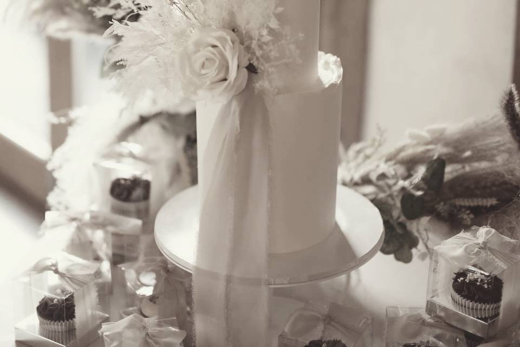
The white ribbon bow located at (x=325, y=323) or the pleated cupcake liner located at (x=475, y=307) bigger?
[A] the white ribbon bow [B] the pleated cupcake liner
[A]
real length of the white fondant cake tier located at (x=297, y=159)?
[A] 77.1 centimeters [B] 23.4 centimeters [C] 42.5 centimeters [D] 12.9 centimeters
[B]
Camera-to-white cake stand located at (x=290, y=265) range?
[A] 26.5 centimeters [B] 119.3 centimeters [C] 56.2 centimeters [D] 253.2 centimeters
[B]
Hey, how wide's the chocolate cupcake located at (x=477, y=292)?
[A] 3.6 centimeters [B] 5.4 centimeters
[B]
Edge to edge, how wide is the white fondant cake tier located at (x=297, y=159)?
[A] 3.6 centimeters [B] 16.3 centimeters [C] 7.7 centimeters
[B]
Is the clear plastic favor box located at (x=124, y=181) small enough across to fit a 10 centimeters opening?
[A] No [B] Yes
[B]
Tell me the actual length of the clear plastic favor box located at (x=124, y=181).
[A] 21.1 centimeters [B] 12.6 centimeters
[B]
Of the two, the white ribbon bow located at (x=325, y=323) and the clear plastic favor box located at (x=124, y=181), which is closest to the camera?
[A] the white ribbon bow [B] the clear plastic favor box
[A]
